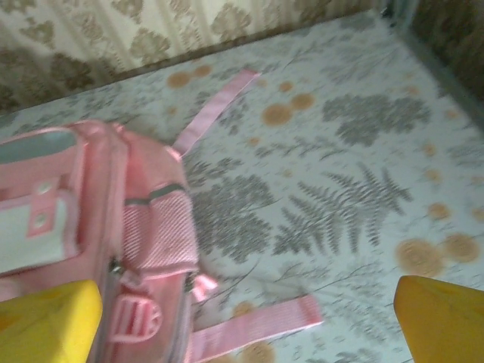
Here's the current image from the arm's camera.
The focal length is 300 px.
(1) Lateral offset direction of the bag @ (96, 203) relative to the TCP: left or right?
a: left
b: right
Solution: a
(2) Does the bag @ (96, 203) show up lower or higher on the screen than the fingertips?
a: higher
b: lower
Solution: a
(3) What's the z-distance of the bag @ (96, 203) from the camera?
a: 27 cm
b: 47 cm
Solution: a
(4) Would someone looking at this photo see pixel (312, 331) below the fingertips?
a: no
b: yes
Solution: b
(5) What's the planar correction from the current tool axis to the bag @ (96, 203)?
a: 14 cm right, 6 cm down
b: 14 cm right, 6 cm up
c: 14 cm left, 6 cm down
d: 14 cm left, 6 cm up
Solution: c
